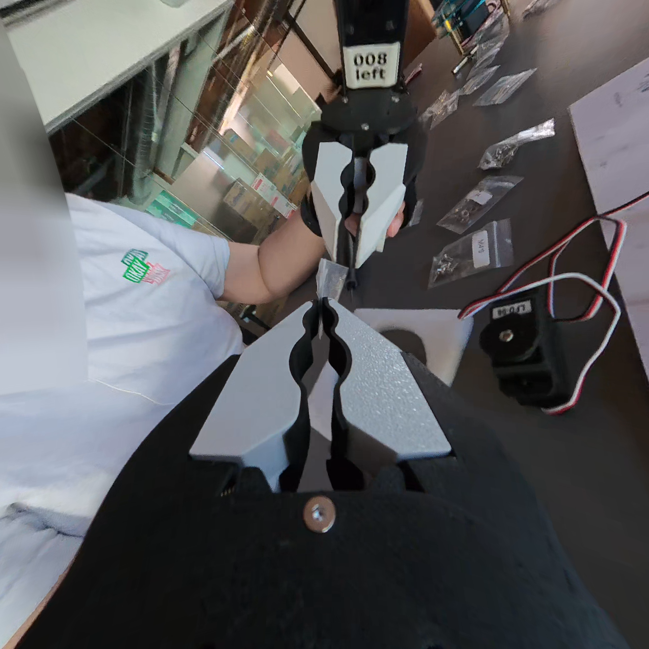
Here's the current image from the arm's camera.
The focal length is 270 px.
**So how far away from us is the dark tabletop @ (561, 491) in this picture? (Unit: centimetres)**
11.1

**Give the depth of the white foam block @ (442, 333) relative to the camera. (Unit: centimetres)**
18.0

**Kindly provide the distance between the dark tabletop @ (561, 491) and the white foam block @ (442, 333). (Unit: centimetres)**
9.5

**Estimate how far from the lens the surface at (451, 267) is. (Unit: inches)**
8.6

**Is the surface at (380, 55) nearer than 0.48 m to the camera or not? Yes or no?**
yes

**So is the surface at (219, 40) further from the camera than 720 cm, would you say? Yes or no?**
no

